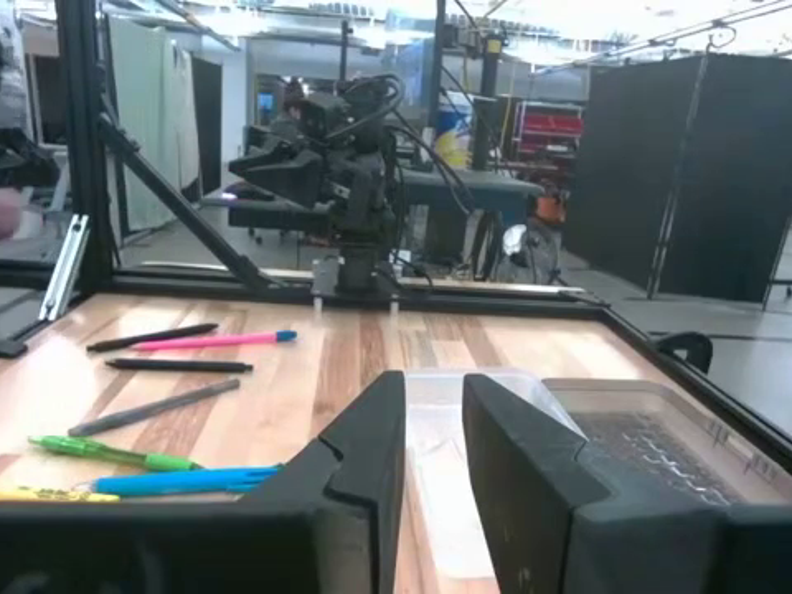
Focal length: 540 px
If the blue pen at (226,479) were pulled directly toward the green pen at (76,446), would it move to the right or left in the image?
left
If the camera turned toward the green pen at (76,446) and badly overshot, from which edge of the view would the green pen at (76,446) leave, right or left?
right
